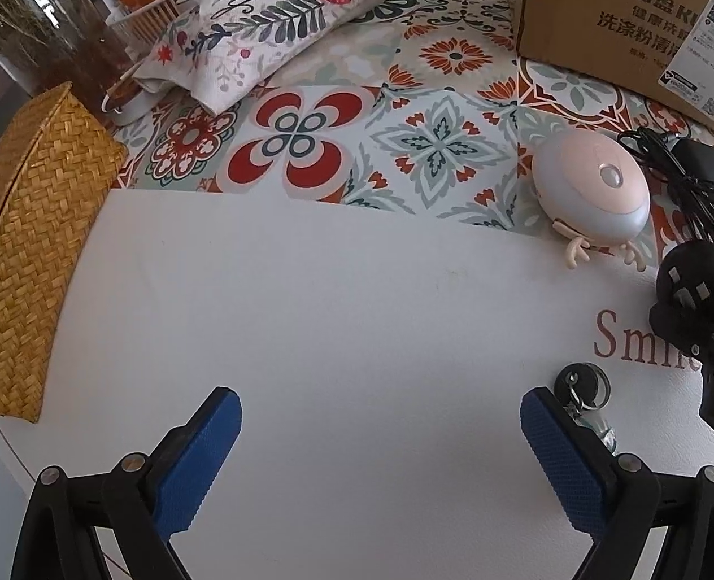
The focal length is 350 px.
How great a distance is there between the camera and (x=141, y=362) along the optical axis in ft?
0.589

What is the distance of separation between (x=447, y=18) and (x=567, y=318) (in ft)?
0.907

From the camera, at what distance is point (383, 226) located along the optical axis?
0.177 metres

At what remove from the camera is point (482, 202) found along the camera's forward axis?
6.78 inches

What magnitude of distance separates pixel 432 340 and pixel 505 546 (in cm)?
10.8

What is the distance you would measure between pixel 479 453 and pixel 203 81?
271mm

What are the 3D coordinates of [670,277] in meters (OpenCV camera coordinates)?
(0.149, -0.007, 0.115)

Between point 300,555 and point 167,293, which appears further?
point 167,293

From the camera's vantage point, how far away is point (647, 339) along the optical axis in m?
0.133

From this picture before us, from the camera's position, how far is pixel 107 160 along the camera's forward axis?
0.223 m

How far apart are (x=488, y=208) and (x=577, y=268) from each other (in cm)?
5.7

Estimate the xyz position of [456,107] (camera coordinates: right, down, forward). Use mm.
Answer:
(63, -118, 196)

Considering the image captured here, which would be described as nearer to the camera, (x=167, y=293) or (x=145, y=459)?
(x=145, y=459)

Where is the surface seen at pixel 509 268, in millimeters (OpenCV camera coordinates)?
(74, -11, 159)

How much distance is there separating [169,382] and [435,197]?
0.180m

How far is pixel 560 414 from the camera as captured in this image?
85 millimetres

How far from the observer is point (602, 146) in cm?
13.5

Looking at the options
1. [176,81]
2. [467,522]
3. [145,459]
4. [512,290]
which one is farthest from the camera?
[176,81]

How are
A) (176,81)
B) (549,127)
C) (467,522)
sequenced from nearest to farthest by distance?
1. (467,522)
2. (549,127)
3. (176,81)

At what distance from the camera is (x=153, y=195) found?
0.721ft

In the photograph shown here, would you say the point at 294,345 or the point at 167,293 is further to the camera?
the point at 167,293

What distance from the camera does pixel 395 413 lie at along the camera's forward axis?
0.486ft

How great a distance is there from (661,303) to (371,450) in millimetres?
162
